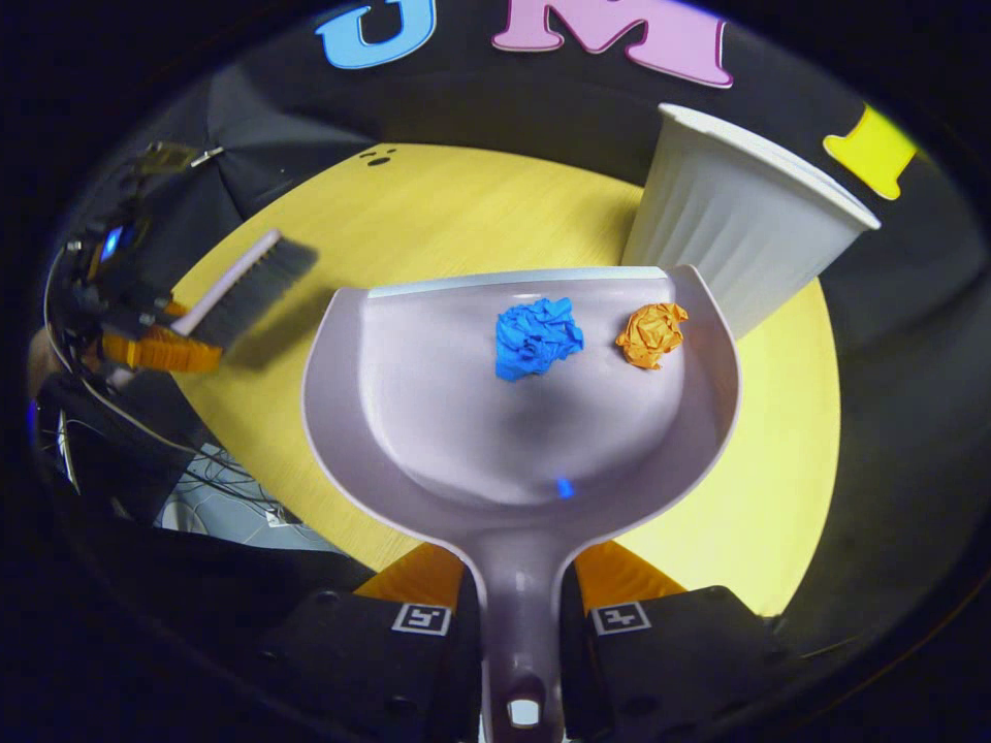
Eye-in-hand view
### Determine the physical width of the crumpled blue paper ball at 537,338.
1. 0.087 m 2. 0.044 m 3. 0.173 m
2

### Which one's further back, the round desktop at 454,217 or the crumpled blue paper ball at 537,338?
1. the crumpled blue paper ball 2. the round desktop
2

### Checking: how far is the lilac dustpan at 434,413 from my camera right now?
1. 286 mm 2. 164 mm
2

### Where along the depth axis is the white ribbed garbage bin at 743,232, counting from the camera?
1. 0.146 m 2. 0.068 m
1

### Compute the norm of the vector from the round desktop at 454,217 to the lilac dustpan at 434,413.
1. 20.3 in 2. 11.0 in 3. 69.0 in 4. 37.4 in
2

